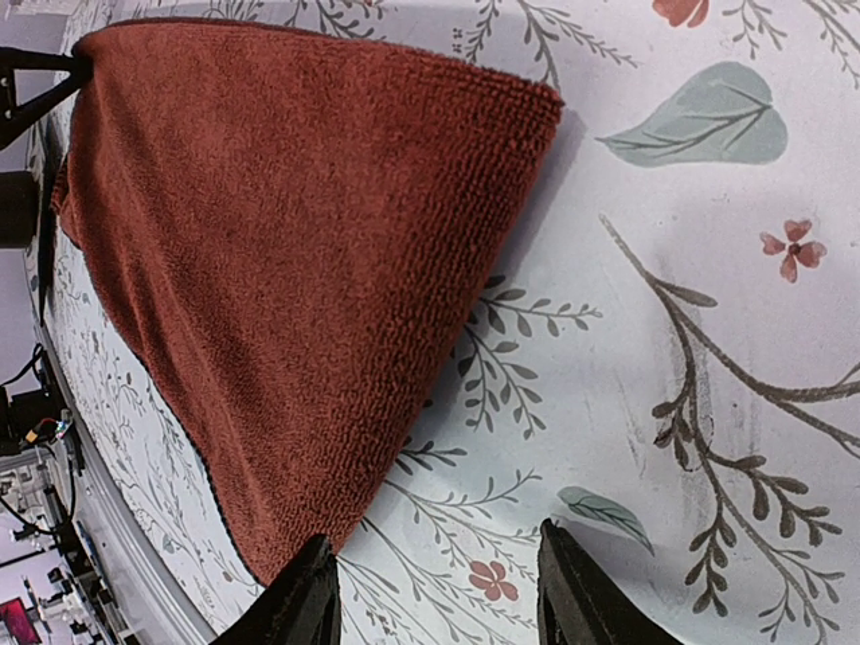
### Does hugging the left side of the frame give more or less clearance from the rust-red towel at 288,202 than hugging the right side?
less

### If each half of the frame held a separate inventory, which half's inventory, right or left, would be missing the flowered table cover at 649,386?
left

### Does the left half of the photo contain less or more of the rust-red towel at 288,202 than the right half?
more

